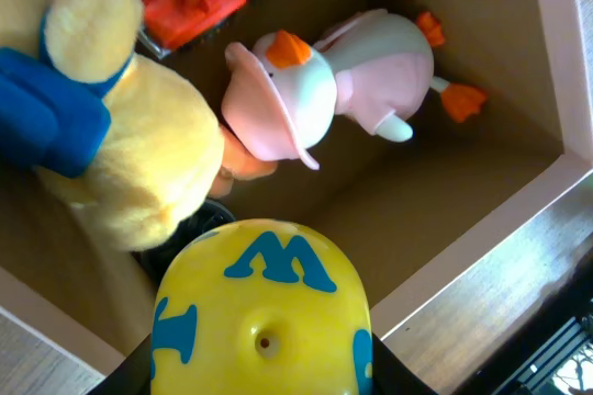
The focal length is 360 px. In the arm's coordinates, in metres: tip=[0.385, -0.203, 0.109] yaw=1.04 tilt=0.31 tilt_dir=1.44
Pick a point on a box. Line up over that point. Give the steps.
Box: pixel (421, 202)
Going straight down, the gripper lands at: (209, 201)
Error right in the image ≈ 0.102 m
Error up in the image ≈ 0.003 m
Image right, in the arm's axes = (cos(yaw), sin(yaw)) = (cos(1.04), sin(1.04)) = (0.506, 0.862)
Image up, in the arm's axes = (-sin(yaw), cos(yaw)) = (-0.862, 0.506)
Move = error right × image right + error up × image up = 0.102 × (0.506, 0.862) + 0.003 × (-0.862, 0.506) = (0.049, 0.089) m
Target = tip + move = (0.385, -0.203) + (0.049, 0.089) = (0.434, -0.114) m
Distance to move = √(0.049² + 0.089²) = 0.102 m
Already lined up (within 0.02 m)? 0.102 ≥ 0.02, so no
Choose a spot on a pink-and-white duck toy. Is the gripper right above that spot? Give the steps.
Pink-and-white duck toy: pixel (359, 76)
Going straight down, the gripper lands at: (209, 201)
Error right in the image ≈ 0.065 m
Error up in the image ≈ 0.063 m
Image right, in the arm's axes = (cos(yaw), sin(yaw)) = (cos(1.04), sin(1.04)) = (0.506, 0.862)
Image up, in the arm's axes = (-sin(yaw), cos(yaw)) = (-0.862, 0.506)
Move = error right × image right + error up × image up = 0.065 × (0.506, 0.862) + 0.063 × (-0.862, 0.506) = (-0.021, 0.088) m
Target = tip + move = (0.385, -0.203) + (-0.021, 0.088) = (0.364, -0.115) m
Distance to move = √((-0.021)² + 0.088²) = 0.090 m
Lined up (within 0.02 m)? 0.090 ≥ 0.02, so no
